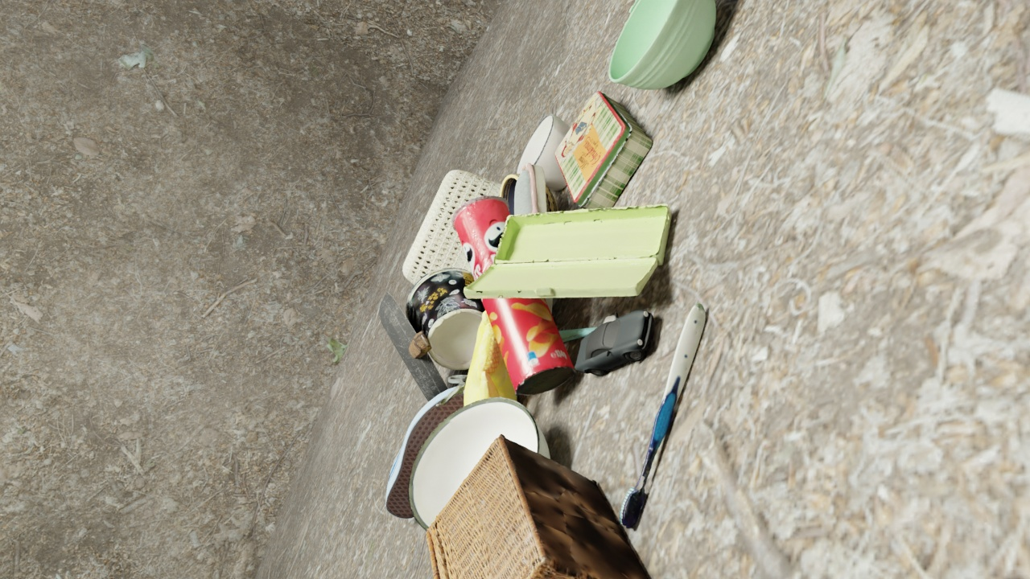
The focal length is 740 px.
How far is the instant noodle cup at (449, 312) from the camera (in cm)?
112.2
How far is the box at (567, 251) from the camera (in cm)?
74.3
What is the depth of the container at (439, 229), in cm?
127.4
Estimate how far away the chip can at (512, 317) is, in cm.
83.2
